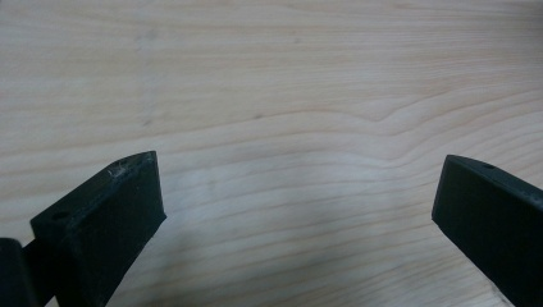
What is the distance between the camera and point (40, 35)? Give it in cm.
15.5 centimeters

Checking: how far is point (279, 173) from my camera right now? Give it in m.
0.131 meters

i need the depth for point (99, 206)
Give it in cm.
6.1 centimeters

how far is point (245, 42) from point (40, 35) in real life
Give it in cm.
11.5 centimeters

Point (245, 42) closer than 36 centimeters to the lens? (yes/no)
yes

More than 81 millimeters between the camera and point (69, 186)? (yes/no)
yes

